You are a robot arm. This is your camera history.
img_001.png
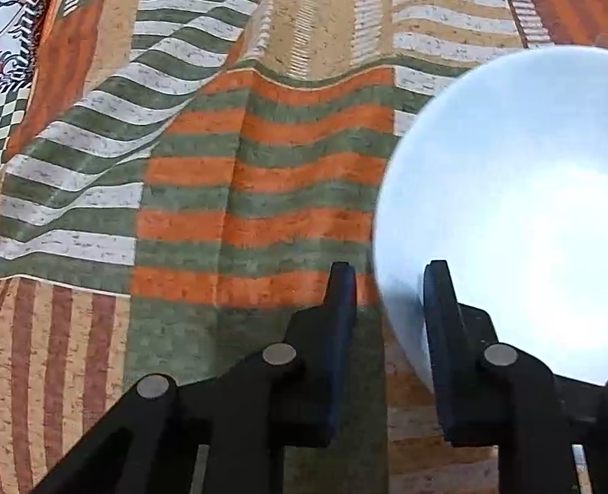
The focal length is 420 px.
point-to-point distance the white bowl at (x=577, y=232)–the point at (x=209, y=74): 21.5cm
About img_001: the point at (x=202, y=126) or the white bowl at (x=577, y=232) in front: the white bowl at (x=577, y=232)
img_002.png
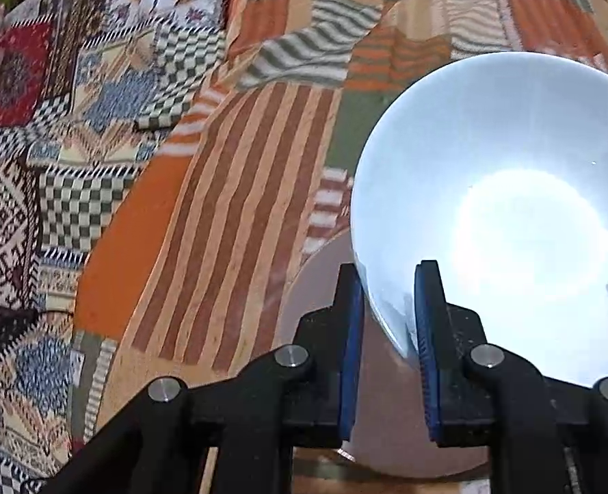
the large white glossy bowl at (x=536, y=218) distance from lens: 15.4cm
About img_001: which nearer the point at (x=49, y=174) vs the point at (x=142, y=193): the point at (x=142, y=193)
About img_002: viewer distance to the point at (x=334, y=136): 36.1cm
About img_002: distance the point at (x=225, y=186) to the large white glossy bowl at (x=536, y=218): 25.3cm
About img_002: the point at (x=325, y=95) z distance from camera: 38.8cm
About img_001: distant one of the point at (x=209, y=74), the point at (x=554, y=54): the point at (x=209, y=74)
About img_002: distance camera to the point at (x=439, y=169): 14.9cm
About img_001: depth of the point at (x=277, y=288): 15.6cm
